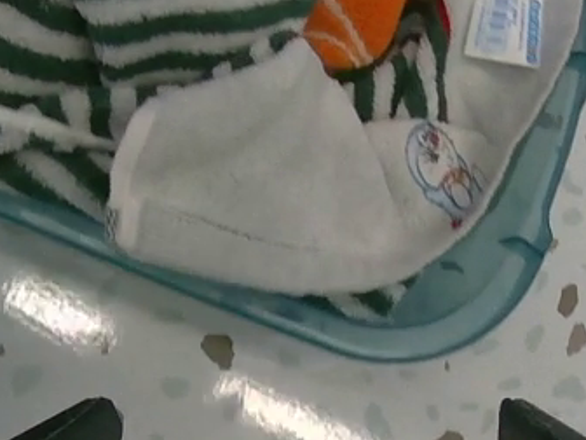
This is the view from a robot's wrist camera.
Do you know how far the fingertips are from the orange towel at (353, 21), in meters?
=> 0.183 m
